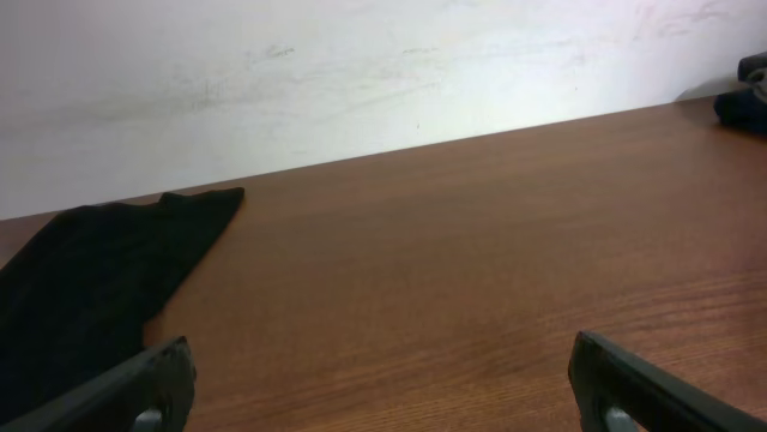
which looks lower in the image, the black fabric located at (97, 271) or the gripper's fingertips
the gripper's fingertips
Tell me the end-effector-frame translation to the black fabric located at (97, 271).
left 30.7 cm, down 16.2 cm and forward 27.3 cm
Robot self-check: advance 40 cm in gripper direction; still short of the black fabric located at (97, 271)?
no
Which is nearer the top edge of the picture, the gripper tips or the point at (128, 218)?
the point at (128, 218)
